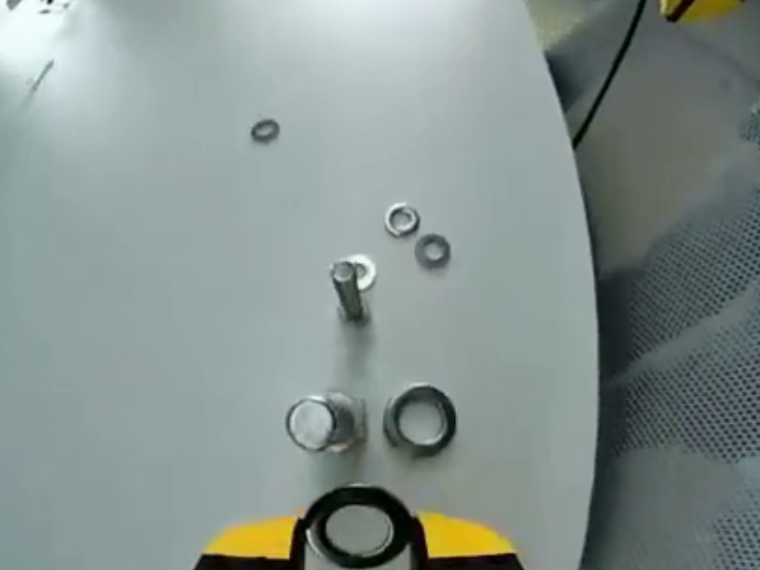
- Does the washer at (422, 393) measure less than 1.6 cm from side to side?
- No
